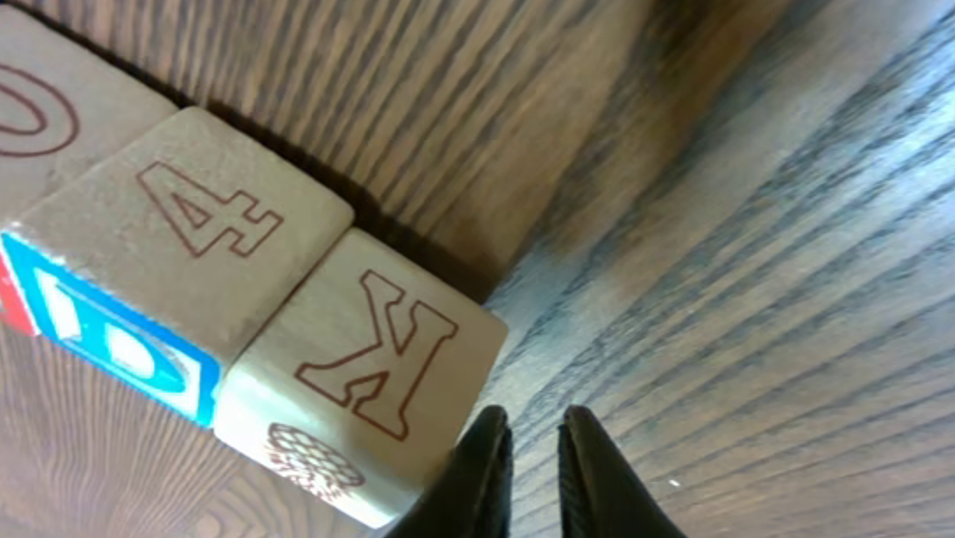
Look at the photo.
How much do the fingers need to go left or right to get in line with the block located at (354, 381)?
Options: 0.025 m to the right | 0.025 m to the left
0.025 m to the left
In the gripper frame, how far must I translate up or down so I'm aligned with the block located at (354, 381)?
0.018 m up
